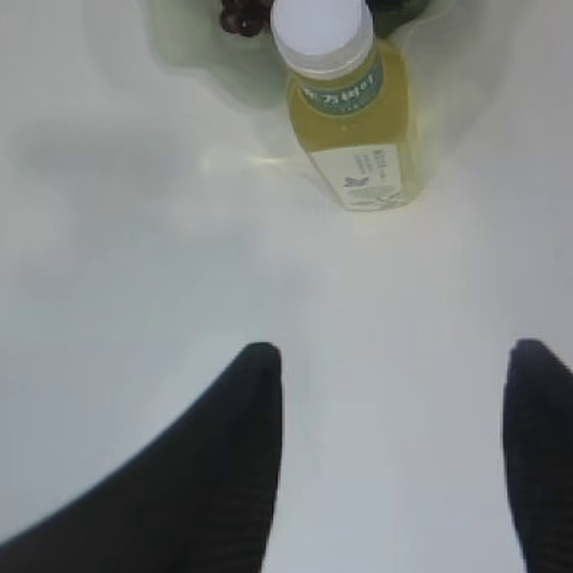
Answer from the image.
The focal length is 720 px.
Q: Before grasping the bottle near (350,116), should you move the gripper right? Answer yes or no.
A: No.
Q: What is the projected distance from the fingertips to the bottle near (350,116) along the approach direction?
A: 22.7 cm ahead.
